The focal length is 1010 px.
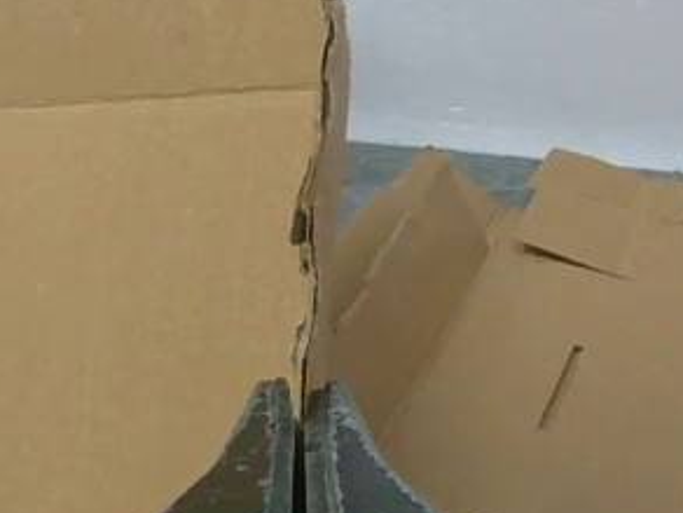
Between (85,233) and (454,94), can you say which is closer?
(85,233)

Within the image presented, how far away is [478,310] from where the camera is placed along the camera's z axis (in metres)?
0.52

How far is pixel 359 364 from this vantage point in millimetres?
457

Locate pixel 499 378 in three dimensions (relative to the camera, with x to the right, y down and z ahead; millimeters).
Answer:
(75, 58, 484)

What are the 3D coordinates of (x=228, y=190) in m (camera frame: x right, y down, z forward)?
(-0.027, -0.016, 0.243)

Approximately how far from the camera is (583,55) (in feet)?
2.07

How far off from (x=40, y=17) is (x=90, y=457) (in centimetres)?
12.2

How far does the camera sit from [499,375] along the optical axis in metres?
0.49

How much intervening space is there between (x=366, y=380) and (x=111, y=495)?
0.21 m

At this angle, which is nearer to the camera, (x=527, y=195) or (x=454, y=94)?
(x=527, y=195)

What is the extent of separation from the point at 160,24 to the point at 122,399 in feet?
0.32

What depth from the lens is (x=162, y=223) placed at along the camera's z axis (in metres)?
0.26

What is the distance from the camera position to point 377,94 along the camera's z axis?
2.288 ft

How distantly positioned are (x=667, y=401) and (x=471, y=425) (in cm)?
8.9

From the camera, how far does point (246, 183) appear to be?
0.785 feet

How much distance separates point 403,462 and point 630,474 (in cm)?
9.6

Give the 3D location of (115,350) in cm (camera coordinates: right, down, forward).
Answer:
(-6.0, 2.5, 26.5)

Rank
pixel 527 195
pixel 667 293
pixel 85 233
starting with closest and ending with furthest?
pixel 85 233
pixel 667 293
pixel 527 195

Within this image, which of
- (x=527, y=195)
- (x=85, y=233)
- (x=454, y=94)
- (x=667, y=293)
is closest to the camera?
(x=85, y=233)

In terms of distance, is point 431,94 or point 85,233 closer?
point 85,233

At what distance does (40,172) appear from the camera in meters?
0.29

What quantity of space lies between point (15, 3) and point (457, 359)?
286 millimetres

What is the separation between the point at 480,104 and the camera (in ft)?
2.21
